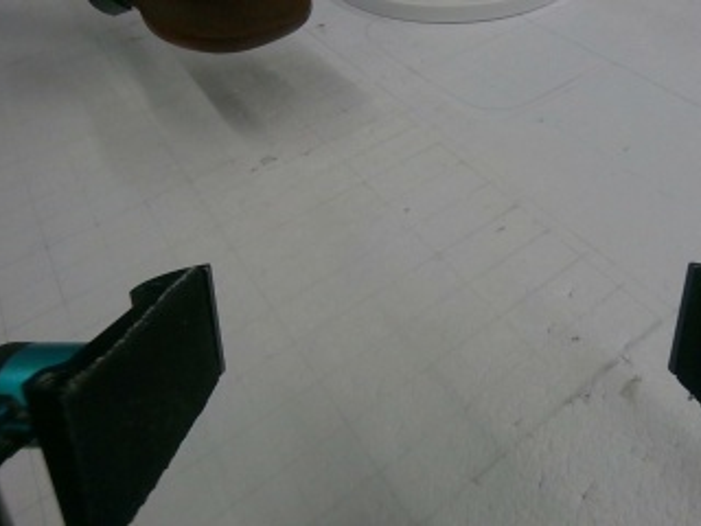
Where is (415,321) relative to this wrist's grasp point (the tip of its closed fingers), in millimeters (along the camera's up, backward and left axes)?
(-17, -76, -7)

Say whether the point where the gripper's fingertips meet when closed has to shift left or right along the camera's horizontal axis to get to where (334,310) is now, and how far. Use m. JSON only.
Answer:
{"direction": "left", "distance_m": 0.025}

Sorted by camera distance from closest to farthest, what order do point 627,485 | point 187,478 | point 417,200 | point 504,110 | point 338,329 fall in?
point 627,485 → point 187,478 → point 338,329 → point 417,200 → point 504,110

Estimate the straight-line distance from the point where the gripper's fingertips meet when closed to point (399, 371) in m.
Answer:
0.07

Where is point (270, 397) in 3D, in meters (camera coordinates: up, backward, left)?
(-0.049, -0.176, 0.029)

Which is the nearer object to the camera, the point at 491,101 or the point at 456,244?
the point at 456,244

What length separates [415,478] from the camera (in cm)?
15.2

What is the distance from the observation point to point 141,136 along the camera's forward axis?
0.936ft

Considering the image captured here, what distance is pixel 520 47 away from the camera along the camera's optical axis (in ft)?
0.98

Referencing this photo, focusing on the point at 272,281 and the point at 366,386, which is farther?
the point at 272,281

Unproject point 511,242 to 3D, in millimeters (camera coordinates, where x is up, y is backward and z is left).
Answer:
(9, -205, -71)

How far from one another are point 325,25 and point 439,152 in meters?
0.16

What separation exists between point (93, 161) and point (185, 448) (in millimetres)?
183

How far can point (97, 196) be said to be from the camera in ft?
0.84

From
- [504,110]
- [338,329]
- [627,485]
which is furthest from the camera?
[504,110]

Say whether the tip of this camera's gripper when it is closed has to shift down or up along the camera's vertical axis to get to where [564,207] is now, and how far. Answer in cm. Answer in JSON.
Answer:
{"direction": "up", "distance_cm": 3.2}

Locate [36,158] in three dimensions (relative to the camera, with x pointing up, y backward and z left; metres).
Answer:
(0.059, -0.284, 0.176)

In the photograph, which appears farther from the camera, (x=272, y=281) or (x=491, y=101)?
(x=491, y=101)

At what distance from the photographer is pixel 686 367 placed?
0.277 ft

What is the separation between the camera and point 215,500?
157 mm

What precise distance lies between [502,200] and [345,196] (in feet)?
0.25

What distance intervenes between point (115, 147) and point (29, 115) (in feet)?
0.26

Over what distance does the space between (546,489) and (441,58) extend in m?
0.26

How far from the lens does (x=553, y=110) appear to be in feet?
0.84

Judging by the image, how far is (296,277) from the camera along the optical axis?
0.682 feet

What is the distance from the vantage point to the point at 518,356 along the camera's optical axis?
17.3cm

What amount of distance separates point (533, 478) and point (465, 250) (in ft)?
0.31
